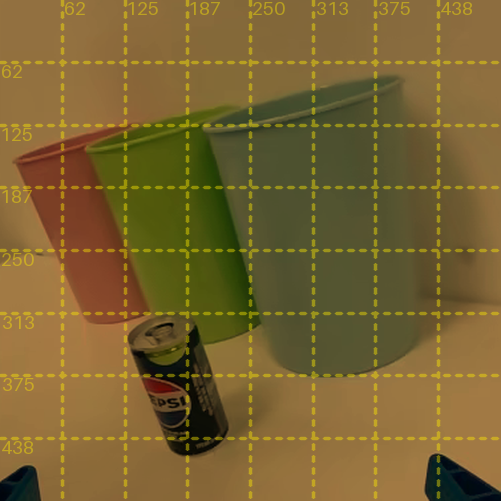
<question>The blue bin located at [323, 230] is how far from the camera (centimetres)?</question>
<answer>40.3 cm</answer>
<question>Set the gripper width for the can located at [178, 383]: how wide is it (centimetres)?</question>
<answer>5.1 cm</answer>
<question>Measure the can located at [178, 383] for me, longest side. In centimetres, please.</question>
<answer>11.2 cm</answer>
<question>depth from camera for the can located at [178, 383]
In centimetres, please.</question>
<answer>38.1 cm</answer>
